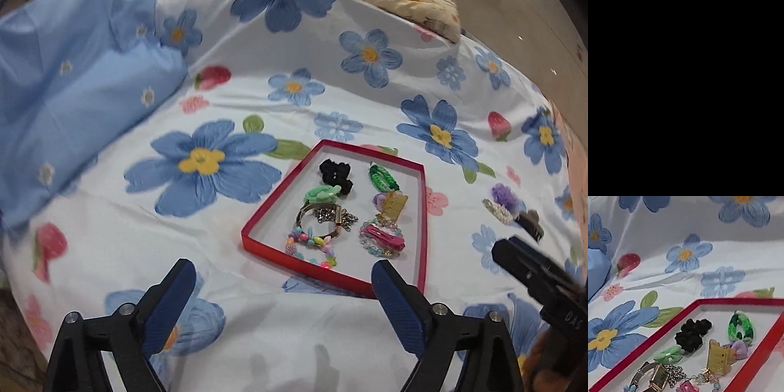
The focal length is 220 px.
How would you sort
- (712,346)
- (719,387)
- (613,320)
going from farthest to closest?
(613,320)
(712,346)
(719,387)

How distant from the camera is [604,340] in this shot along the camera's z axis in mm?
483

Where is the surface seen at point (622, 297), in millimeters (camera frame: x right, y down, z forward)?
(-190, 6, 652)

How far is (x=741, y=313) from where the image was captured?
1.216ft

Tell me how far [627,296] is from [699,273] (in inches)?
8.94

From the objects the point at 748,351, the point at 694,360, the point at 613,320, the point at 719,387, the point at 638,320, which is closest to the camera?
the point at 719,387

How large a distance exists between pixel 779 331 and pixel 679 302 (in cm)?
27.6

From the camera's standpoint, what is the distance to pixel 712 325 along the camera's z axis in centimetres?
39.3

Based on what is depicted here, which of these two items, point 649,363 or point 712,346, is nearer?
point 712,346

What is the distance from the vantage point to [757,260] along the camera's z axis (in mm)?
507

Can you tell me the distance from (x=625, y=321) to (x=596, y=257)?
38.2 centimetres

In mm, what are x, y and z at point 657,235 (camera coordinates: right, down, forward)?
(-87, -186, 680)

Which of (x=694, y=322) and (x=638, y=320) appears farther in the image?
(x=638, y=320)

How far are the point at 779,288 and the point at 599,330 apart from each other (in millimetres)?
430

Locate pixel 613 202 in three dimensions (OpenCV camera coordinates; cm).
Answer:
(-24.5, -32.5, 70.1)

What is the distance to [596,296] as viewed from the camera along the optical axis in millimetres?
736

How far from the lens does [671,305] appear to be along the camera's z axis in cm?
51.3

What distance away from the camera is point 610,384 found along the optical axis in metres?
0.329

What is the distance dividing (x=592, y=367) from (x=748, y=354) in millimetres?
305

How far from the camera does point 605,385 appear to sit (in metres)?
0.326

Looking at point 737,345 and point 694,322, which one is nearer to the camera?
point 737,345

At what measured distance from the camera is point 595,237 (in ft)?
2.664

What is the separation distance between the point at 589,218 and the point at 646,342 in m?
0.641
